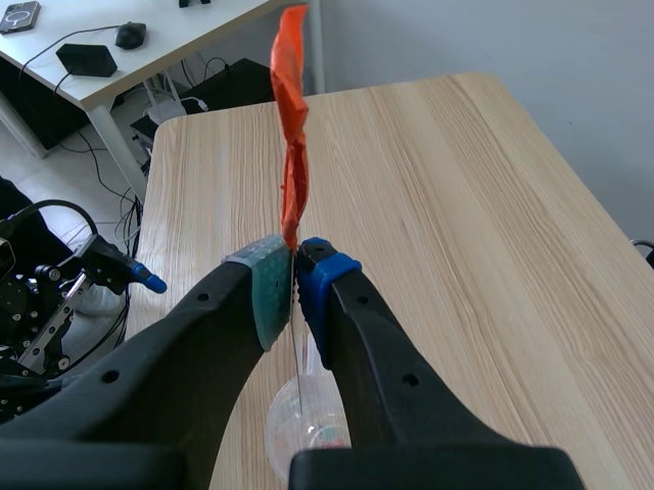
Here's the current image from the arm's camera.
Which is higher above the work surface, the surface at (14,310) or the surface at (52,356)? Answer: the surface at (14,310)
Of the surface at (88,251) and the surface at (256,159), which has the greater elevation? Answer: the surface at (88,251)
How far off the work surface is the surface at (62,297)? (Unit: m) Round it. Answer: 0.10 m
